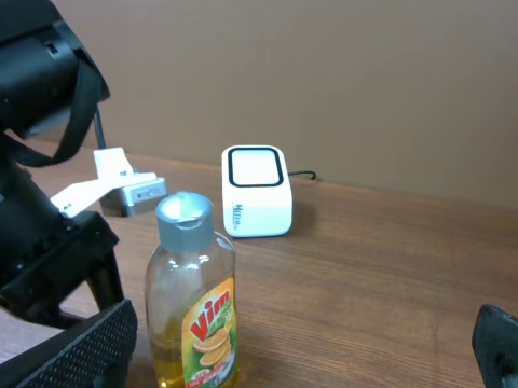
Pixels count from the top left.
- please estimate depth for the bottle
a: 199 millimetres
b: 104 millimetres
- a
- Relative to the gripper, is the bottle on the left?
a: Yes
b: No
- a
